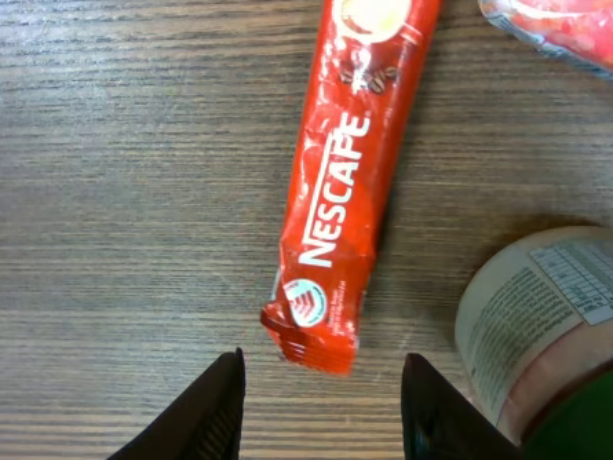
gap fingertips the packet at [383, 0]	8.9 cm.
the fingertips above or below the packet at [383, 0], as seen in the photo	Below.
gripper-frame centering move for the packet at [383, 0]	Right: 1.5 cm and up: 7.3 cm.
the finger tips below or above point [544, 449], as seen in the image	Above.
